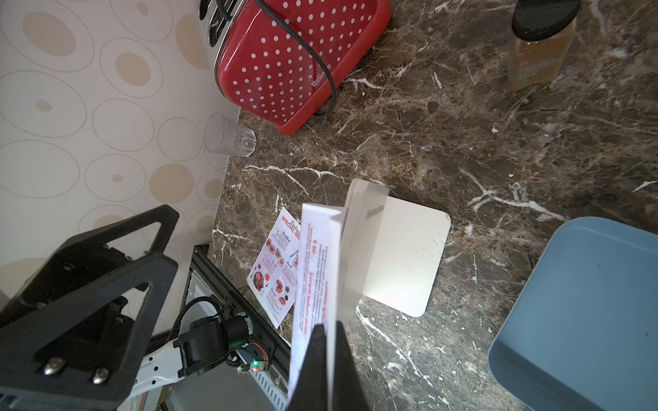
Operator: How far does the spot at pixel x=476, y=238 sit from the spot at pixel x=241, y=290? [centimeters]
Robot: 52.2 centimeters
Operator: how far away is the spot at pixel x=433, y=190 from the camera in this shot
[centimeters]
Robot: 33.0 centimeters
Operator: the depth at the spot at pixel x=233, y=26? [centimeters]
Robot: 29.6 centimeters
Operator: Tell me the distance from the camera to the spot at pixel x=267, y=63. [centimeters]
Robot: 33.3 centimeters
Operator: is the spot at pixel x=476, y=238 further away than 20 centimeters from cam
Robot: yep
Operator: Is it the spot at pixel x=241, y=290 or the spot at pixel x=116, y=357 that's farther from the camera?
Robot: the spot at pixel x=241, y=290
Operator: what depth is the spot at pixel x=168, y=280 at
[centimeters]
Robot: 13.8 centimeters
